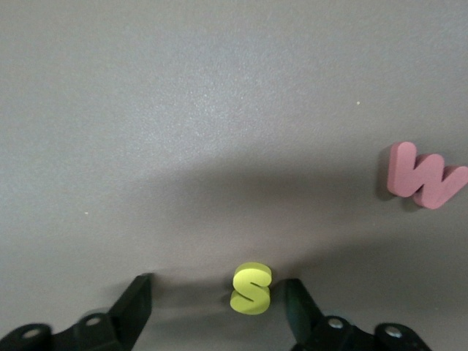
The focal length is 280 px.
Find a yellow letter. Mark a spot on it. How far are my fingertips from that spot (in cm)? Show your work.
Where the fingertips would meet: at (218, 285), depth ≈ 16.4 cm
Yellow letter: at (252, 276), depth ≈ 14.2 cm
Forward = object depth - fingertip depth = 14.2 - 16.4 = -2.2 cm
Right of the fingertips ≈ 1.9 cm
Down from the fingertips ≈ -1.3 cm
Straight-line distance = √(forward² + right² + down²) = √((-2.2)² + 1.9² + (-1.3)²) = 3.2 cm
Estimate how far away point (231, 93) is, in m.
0.14
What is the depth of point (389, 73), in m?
0.13
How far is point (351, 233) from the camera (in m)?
0.14
